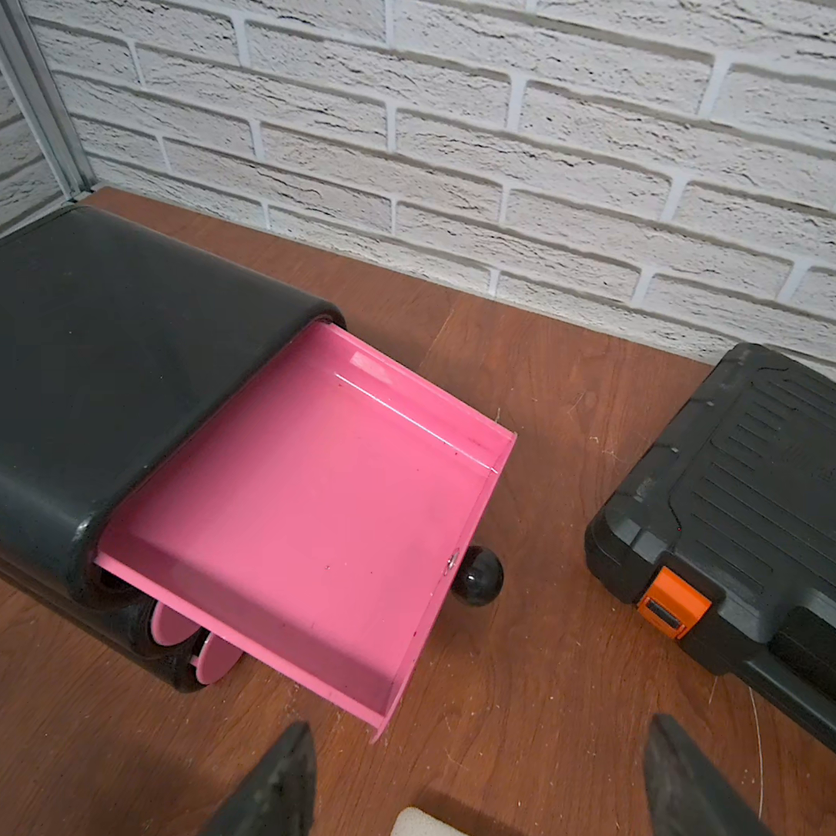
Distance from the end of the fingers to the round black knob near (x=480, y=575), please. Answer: 17.9cm
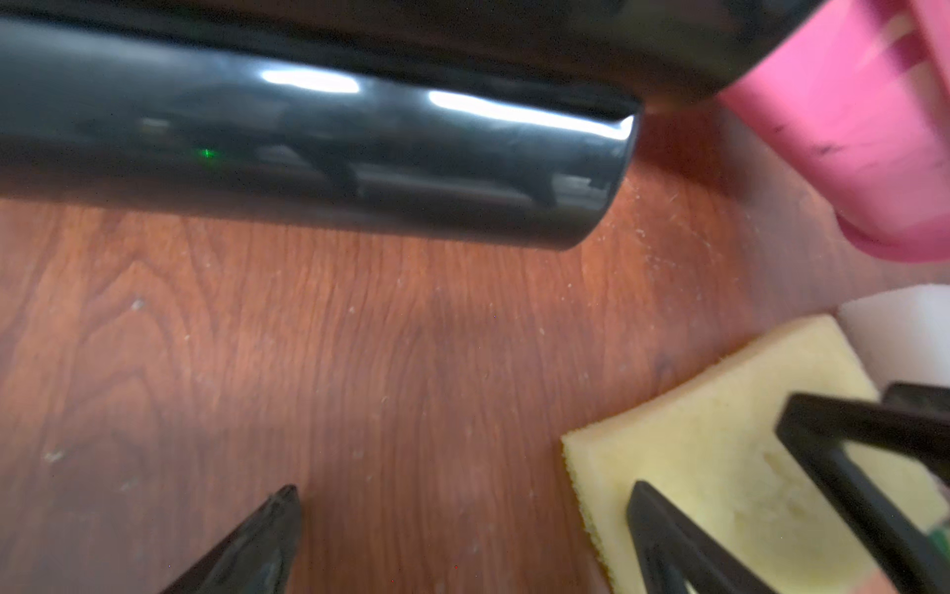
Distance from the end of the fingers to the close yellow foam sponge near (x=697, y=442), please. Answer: 7.4cm
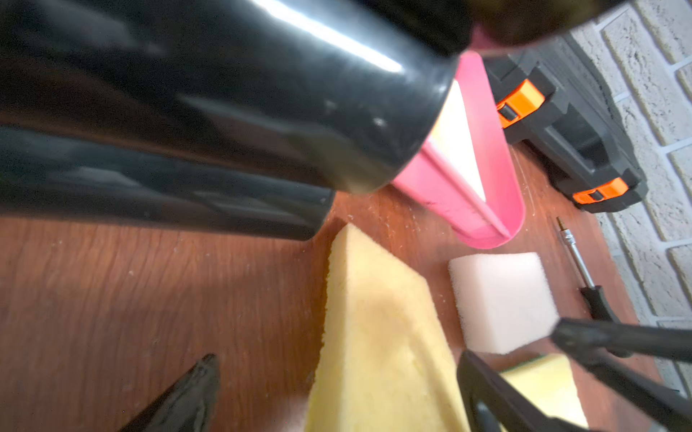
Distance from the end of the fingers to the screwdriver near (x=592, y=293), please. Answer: 39.7cm
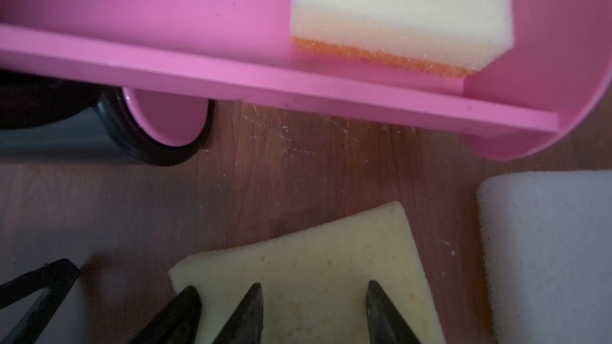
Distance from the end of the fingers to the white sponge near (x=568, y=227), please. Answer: 9.6cm
